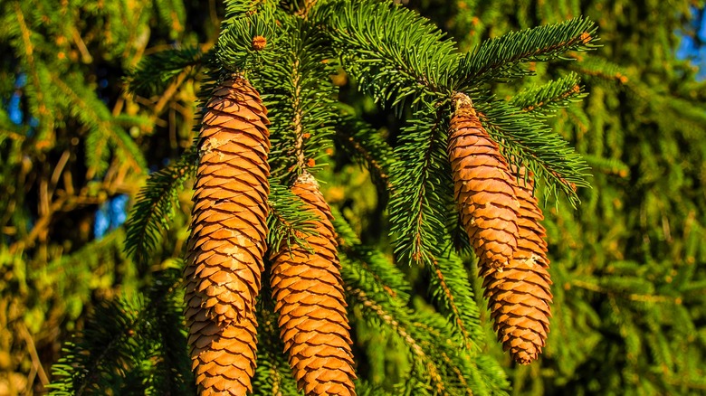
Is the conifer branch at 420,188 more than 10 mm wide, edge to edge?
Yes

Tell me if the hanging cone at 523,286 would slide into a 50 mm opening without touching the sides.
Yes

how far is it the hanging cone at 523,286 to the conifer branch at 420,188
67 mm

